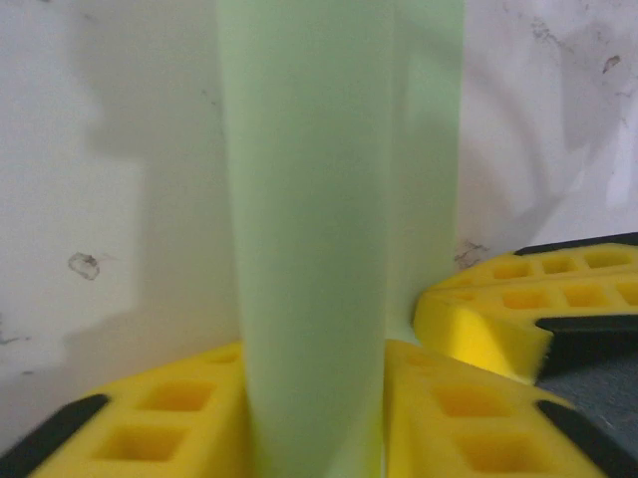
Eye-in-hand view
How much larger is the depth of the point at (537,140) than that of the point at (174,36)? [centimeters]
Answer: About 7.3 centimeters
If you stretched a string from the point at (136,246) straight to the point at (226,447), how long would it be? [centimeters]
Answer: About 3.9 centimeters
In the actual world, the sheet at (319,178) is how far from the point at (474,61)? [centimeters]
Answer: About 8.3 centimeters
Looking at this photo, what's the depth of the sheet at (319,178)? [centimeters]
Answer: About 5.8 centimeters
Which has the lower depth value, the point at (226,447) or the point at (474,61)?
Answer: The point at (226,447)
